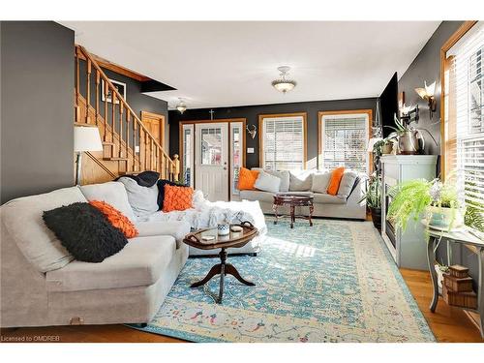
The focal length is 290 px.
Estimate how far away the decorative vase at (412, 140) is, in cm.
326.8
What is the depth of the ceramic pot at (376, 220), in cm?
472.5
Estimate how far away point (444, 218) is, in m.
2.11
